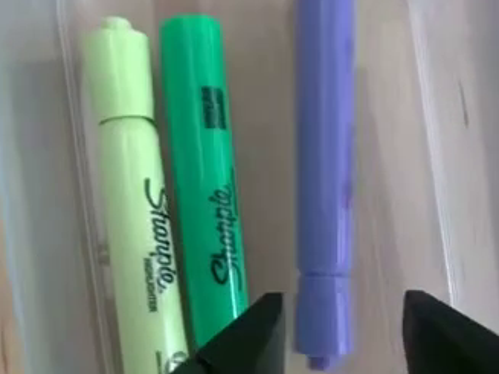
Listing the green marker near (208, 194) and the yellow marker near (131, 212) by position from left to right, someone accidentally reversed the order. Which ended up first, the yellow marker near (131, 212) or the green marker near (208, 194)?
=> the green marker
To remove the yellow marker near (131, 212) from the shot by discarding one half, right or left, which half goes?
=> left
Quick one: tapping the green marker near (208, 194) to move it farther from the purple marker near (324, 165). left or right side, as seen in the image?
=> right
